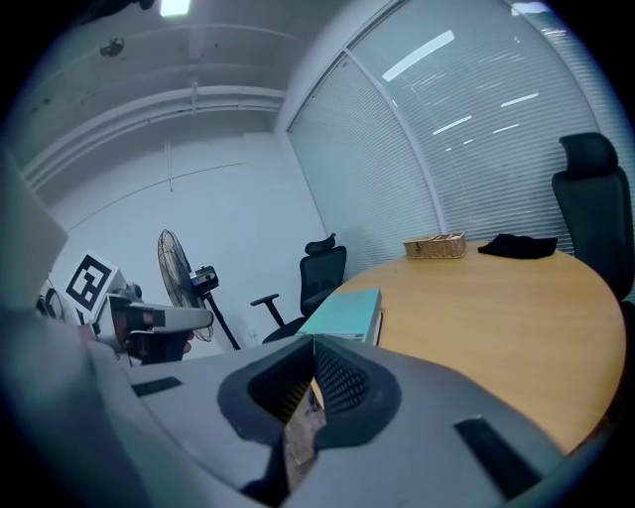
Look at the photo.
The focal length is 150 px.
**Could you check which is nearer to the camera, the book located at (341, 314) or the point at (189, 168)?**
It's the book located at (341, 314).

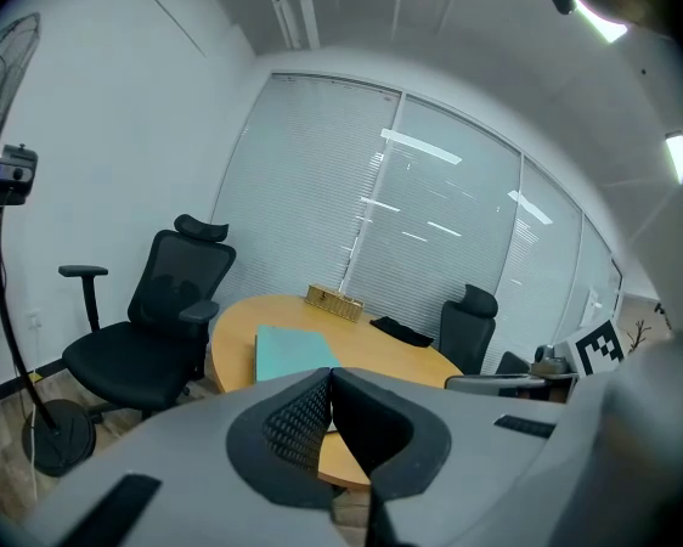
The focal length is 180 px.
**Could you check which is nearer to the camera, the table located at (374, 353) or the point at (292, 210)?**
It's the table located at (374, 353).

